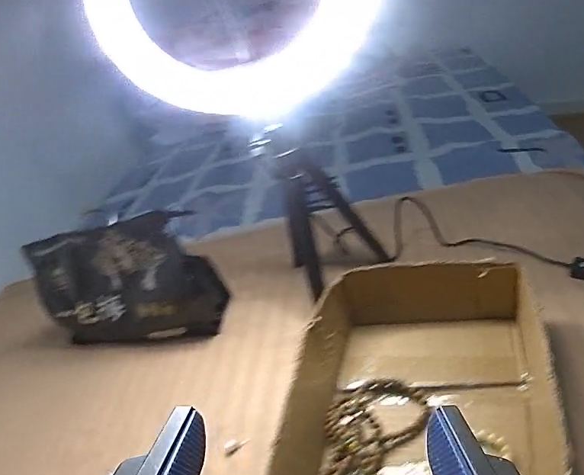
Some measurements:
Q: What is the Euclidean distance between the cardboard box near x=543, y=351 and the surface at x=174, y=403, in mm? Use a full sentence.
A: As the crow flies, the cardboard box near x=543, y=351 to the surface at x=174, y=403 is 332 millimetres.
Q: Verify: the cardboard box near x=543, y=351 has smaller depth from the camera than the surface at x=338, y=46.
A: yes
Q: distance the surface at x=515, y=374 and the surface at x=583, y=179
(in mm) Use a full sentence.
A: Measured point to point, the surface at x=515, y=374 and the surface at x=583, y=179 are 364 millimetres apart.
Q: Is the surface at x=583, y=179 nearer to the camera than the surface at x=505, y=70, or the other way round? Use a full sentence.
A: Out of the surface at x=505, y=70 and the surface at x=583, y=179, closest to the camera is the surface at x=583, y=179.
Q: Camera-to-surface at x=277, y=231 range, in mm? Use a full sentence.
A: The surface at x=277, y=231 sits 648 millimetres from the camera.
